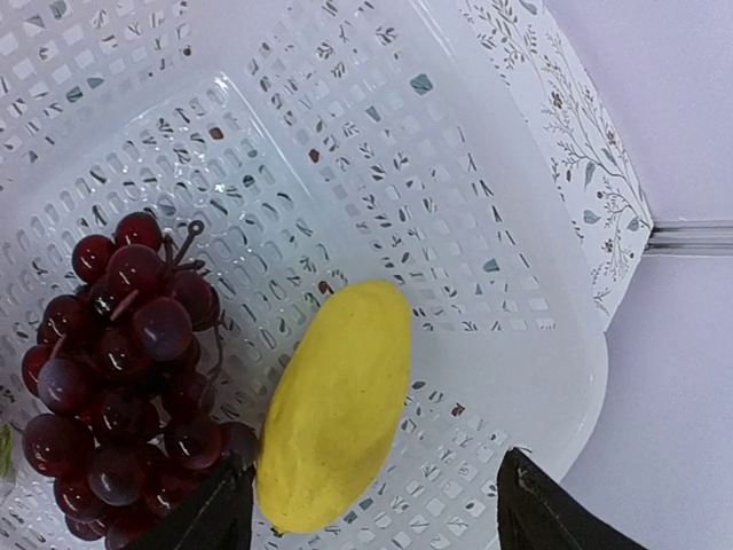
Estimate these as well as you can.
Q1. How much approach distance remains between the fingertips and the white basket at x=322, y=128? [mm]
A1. 106 millimetres

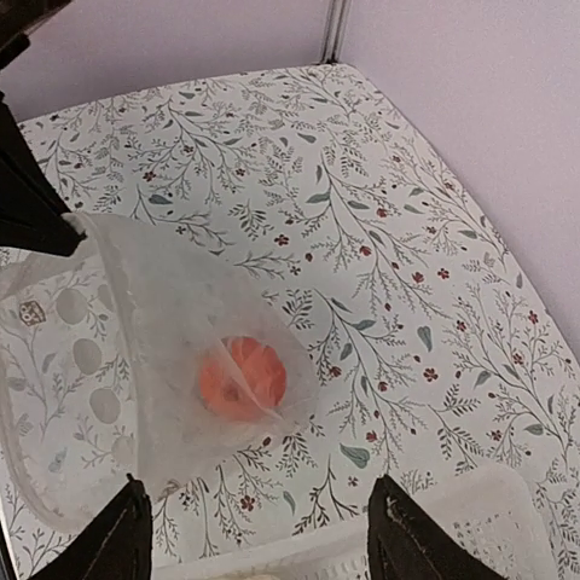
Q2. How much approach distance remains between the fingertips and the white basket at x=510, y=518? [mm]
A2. 88 millimetres

